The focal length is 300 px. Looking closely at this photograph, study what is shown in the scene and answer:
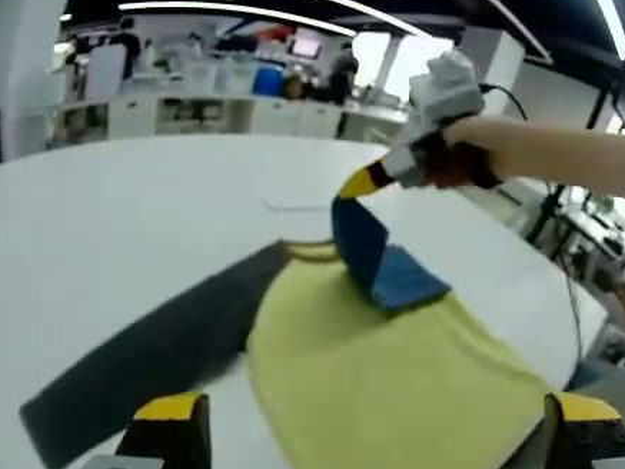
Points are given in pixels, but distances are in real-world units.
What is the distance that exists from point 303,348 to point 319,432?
106 mm

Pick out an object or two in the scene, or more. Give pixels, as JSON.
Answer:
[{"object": "white table", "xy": [77, 249]}]

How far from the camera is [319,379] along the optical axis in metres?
0.297

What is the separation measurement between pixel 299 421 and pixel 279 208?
44.3 cm

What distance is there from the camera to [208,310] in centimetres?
35.3

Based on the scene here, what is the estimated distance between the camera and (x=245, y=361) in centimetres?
30.5

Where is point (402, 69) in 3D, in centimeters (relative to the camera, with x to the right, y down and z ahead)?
(173.7, -363.2, 567.5)

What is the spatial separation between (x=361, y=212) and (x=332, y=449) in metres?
0.255

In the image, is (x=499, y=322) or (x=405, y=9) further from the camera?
(x=405, y=9)

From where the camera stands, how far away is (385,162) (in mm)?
288

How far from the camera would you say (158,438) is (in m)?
0.070

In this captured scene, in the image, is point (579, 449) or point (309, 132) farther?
point (309, 132)

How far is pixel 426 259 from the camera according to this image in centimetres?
56.0

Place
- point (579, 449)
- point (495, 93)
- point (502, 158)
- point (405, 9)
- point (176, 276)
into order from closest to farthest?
1. point (579, 449)
2. point (502, 158)
3. point (176, 276)
4. point (495, 93)
5. point (405, 9)

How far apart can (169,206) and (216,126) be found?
3.898 m

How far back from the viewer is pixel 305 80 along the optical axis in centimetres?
244.1

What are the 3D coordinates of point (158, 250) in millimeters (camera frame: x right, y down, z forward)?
(-247, 19, 437)

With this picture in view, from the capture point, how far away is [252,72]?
224.6cm
